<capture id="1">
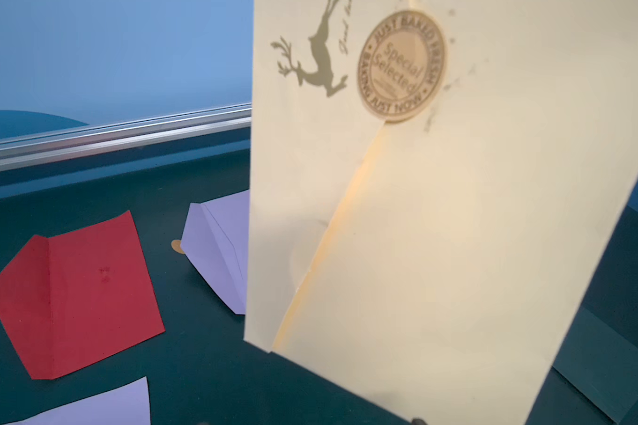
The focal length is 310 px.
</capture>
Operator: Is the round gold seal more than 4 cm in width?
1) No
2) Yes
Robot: 1
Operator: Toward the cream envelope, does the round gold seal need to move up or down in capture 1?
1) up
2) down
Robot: 2
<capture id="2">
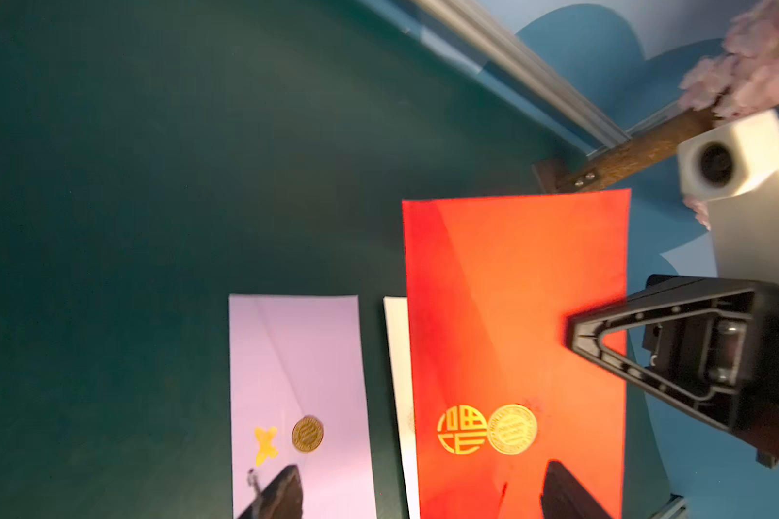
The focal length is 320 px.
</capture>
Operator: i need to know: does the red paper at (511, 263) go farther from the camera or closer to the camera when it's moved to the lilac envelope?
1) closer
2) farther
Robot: 2
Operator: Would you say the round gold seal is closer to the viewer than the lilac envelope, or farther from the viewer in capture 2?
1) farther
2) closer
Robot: 2
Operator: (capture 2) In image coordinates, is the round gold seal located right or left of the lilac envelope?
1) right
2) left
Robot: 1
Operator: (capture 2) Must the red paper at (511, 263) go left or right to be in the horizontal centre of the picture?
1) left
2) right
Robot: 1
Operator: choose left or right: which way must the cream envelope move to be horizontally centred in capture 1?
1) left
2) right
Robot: 1
